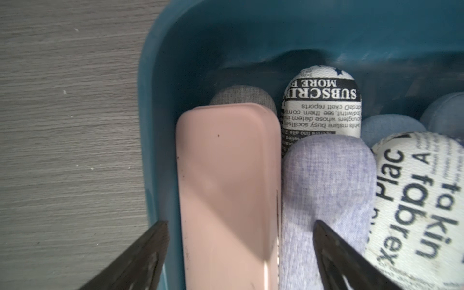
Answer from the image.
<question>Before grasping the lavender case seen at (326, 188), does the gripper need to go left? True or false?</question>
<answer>False</answer>
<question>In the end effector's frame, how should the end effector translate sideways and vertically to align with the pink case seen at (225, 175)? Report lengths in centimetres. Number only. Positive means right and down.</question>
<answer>-0.6, -3.0</answer>
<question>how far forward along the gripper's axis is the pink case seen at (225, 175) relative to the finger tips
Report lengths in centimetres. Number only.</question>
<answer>1.1</answer>
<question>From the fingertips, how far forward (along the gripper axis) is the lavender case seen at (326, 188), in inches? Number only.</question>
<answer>0.3</answer>
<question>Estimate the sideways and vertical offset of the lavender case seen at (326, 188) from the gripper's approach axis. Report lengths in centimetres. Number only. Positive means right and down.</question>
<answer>5.1, -2.3</answer>
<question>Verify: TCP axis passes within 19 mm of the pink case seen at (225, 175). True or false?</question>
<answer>False</answer>
